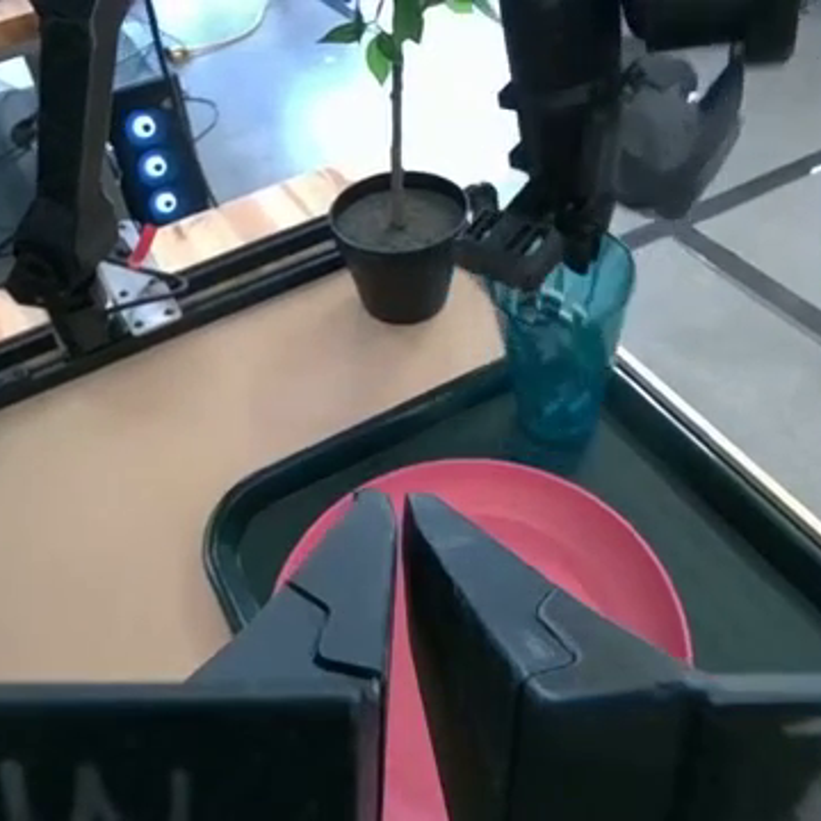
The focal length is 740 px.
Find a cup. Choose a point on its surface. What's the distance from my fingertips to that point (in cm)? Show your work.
Where the fingertips would meet: at (412, 538), depth ≈ 10.9 cm
Cup: at (559, 320), depth ≈ 49.4 cm
Forward = object depth - fingertip depth = 49.4 - 10.9 = 38.5 cm
Right of the fingertips ≈ 13.6 cm
Down from the fingertips ≈ -8.0 cm
Total distance = sqrt(forward^2 + right^2 + down^2) = sqrt(38.5^2 + 13.6^2 + (-8.0)^2) = 41.6 cm
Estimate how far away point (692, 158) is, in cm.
39.2
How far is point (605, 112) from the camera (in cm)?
38.0
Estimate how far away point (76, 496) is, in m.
0.626
